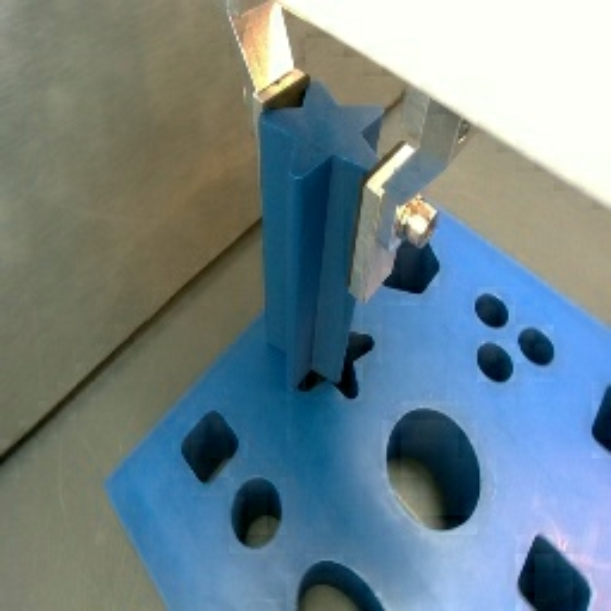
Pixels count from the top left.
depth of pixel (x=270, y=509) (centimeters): 19
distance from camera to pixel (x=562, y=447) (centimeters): 17
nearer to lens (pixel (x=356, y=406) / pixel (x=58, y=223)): pixel (x=356, y=406)
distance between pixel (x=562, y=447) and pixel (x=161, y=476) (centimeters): 19
